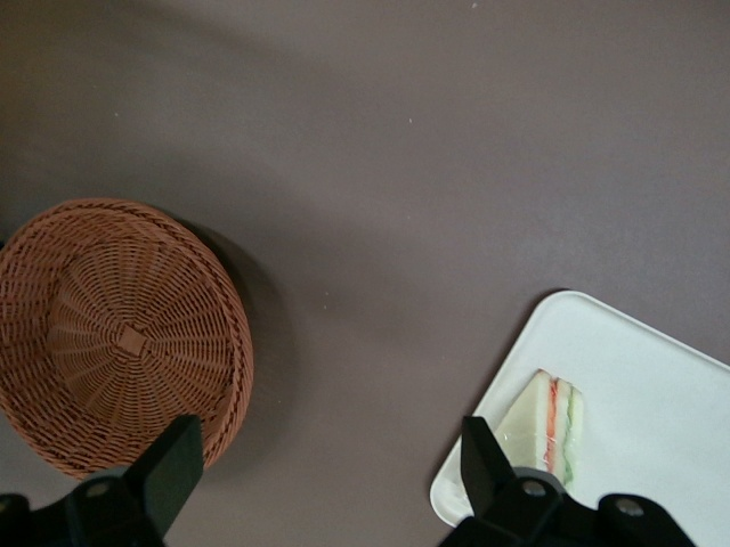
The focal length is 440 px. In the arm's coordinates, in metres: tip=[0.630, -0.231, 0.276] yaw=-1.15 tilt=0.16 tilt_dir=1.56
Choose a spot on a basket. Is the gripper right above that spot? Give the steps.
Basket: pixel (126, 335)
Where the gripper would land: (395, 304)
Gap right in the image ≈ -0.280 m
Gap up in the image ≈ -0.031 m
Image right, in the arm's axes = (cos(yaw), sin(yaw)) = (cos(-1.15), sin(-1.15)) = (0.408, -0.913)
Image up, in the arm's axes = (-sin(yaw), cos(yaw)) = (0.913, 0.408)
Move = gap right * image right + gap up * image up = -0.280 * (0.408, -0.913) + (-0.031) * (0.913, 0.408) = (-0.143, 0.243) m
Goal = tip + move = (0.630, -0.231) + (-0.143, 0.243) = (0.487, 0.012) m
Distance to move = sqrt((-0.143)^2 + 0.243^2) = 0.282 m
Lined up (within 0.02 m)? 0.282 >= 0.02, so no
